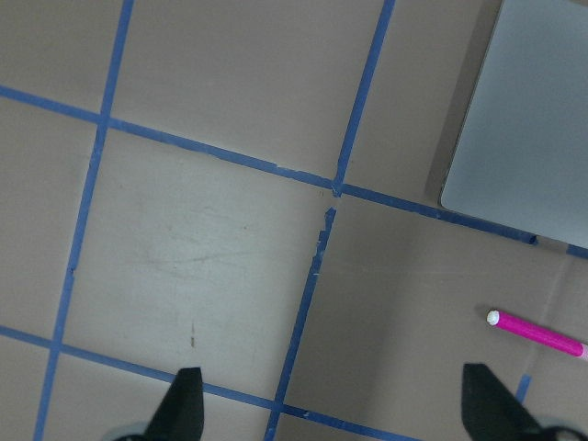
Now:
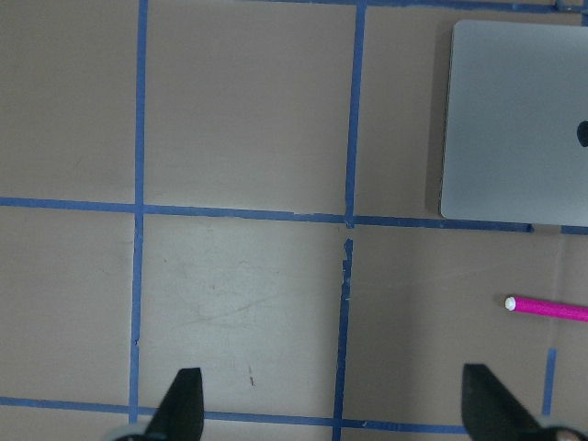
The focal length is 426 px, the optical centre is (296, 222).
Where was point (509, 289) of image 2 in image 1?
[495, 302]
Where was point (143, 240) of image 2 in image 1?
[102, 158]
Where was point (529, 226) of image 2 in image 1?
[534, 237]
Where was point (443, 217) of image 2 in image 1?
[441, 206]
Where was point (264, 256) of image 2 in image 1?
[233, 206]
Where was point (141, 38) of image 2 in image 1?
out of view
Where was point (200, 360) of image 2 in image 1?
[140, 307]
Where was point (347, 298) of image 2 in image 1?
[316, 272]
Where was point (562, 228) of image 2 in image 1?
[569, 247]
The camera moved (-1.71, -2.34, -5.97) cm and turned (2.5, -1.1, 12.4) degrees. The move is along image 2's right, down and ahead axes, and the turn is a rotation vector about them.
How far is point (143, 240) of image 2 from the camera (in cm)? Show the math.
Match in image 1: (102, 158)
Lens distortion: small
Without the rotation = (102, 158) rotated by (-2.5, 1.1, -12.4) degrees = (105, 219)
Disparity in x = 105 − 143 = -38 px
Pixels from centre = 105 − 296 = -191 px
Depth = (focal length × move right − pixels from centre × move ahead) / disparity = (426 × (-1.71) − (-191) × (-5.97)) / (-38) = (-728.46 − 1140.27) / (-38) = -1868.73 / (-38) = 49.2 cm
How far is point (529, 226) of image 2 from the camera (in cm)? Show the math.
Match in image 1: (534, 237)
Lens distortion: small
Without the rotation = (534, 237) rotated by (-2.5, 1.1, -12.4) degrees = (544, 203)
Disparity in y = 203 − 226 = -23 px
Pixels from centre = 203 − 222 = -19 px
Depth = (focal length × move down − pixels from centre × move ahead) / disparity = (426 × (-2.34) − (-19) × (-5.97)) / (-23) = (-996.84 − 113.43) / (-23) = -1110.27 / (-23) = 48.3 cm
